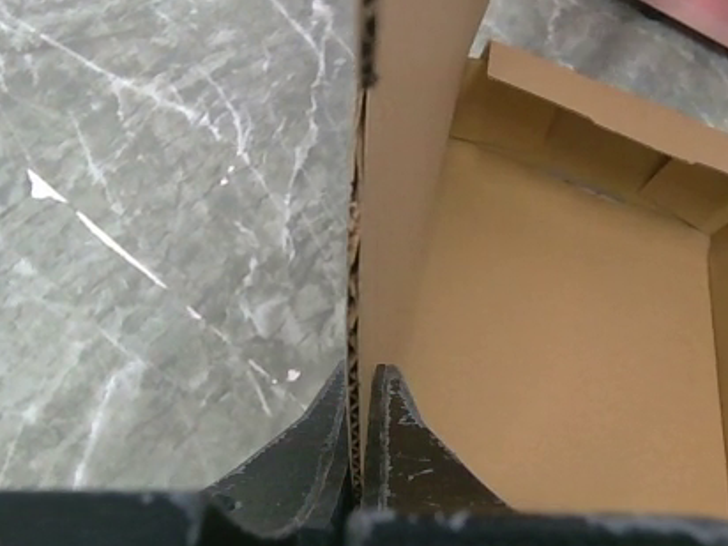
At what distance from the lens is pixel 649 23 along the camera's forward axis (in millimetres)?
567

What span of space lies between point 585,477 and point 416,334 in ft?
0.34

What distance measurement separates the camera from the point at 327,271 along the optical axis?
36.4 centimetres

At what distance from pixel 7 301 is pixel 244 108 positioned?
0.17 metres

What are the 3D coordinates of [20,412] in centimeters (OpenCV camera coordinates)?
(-14.4, 5.9, 29.4)

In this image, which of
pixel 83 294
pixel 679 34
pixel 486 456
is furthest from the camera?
pixel 679 34

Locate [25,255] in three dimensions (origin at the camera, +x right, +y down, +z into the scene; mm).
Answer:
(-160, -8, 336)

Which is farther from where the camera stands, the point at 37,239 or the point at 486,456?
the point at 37,239

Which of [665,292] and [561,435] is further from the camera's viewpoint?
[665,292]

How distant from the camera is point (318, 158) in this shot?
1.342ft

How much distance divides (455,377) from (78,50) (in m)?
0.29

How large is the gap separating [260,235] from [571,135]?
0.597ft

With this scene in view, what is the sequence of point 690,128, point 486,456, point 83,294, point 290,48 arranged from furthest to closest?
point 290,48 > point 690,128 > point 83,294 > point 486,456

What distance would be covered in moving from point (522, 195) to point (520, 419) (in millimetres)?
140

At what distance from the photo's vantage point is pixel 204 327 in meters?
0.33

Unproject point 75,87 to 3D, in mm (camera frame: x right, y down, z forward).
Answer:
(-163, -105, 403)

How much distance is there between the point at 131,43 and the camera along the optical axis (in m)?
0.43

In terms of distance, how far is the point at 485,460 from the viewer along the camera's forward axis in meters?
0.31

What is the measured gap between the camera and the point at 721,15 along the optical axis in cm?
54.7

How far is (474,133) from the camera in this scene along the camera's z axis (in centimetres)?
40.6

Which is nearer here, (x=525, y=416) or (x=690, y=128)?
(x=525, y=416)

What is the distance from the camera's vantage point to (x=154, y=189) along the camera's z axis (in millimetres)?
373

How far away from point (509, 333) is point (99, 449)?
0.648 ft
